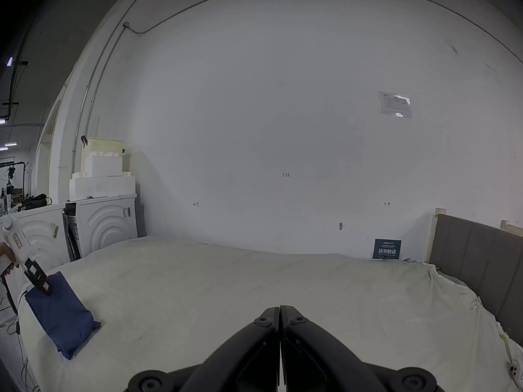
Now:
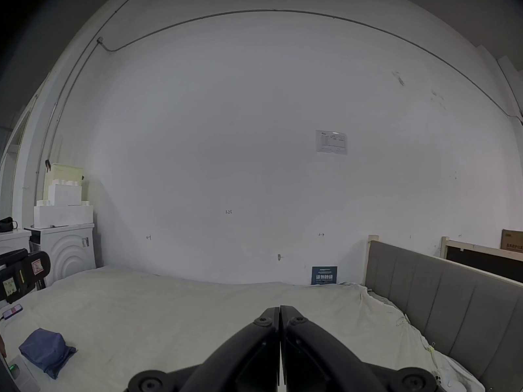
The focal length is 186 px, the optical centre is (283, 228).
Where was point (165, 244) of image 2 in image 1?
[214, 210]
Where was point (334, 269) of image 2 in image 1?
[398, 243]
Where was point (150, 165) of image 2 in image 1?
[197, 130]
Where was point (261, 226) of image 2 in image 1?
[322, 190]
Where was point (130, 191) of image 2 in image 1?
[175, 158]
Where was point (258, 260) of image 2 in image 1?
[317, 228]
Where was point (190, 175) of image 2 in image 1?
[242, 137]
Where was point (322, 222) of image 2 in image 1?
[388, 190]
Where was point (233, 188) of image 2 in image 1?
[291, 149]
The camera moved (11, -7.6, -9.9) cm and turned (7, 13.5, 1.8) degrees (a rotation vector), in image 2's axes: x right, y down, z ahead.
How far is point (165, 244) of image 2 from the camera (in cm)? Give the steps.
In image 1: (214, 210)
Lens distortion: too large to triangulate
Estimated depth ≈ 116.6 cm
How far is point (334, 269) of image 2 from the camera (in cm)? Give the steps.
In image 1: (398, 243)
Lens distortion: too large to triangulate
Estimated depth ≈ 123.0 cm
